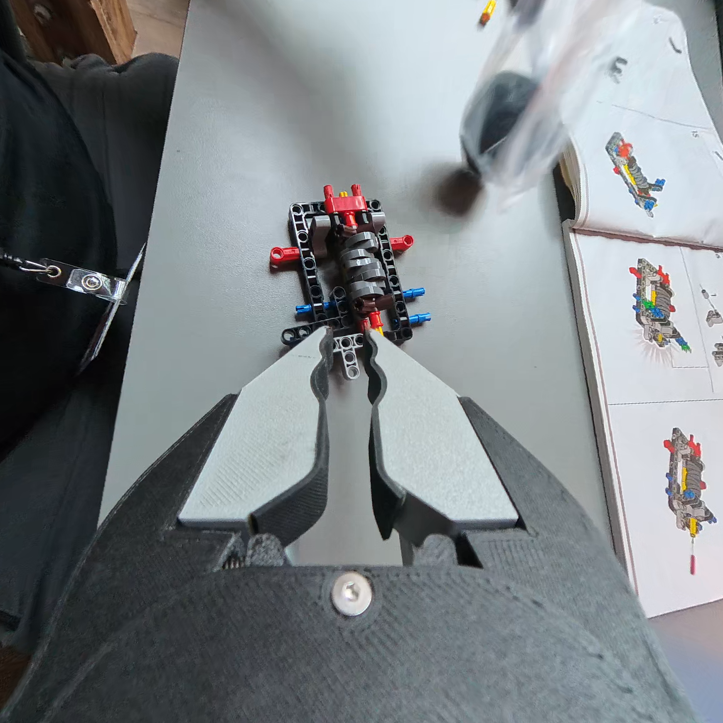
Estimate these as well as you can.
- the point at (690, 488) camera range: 24.6 centimetres
